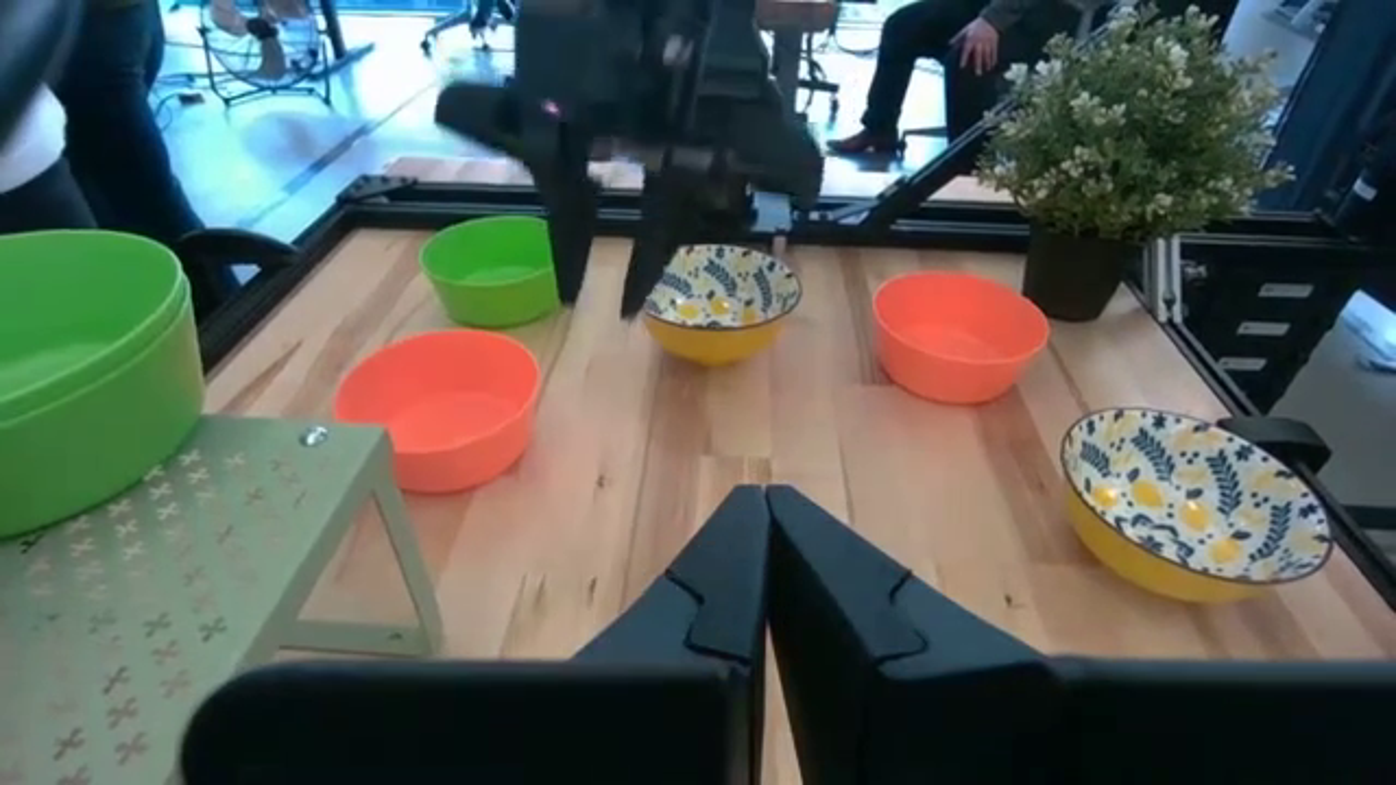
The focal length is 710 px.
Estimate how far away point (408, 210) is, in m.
0.683
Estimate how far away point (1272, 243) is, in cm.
64.1
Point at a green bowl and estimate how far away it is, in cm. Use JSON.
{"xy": [83, 443], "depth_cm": 20.5}
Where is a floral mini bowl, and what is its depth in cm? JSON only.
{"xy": [725, 295], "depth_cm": 55.1}
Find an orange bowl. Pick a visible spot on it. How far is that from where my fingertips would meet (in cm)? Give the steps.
Where the fingertips would meet: at (768, 522), depth ≈ 11.0 cm
Orange bowl: at (963, 328), depth ≈ 53.8 cm
Forward = object depth - fingertip depth = 53.8 - 11.0 = 42.8 cm
Right of the fingertips ≈ 18.8 cm
Down from the fingertips ≈ -7.3 cm
Distance = √(forward² + right² + down²) = √(42.8² + 18.8² + (-7.3)²) = 47.3 cm
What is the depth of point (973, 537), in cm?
39.3
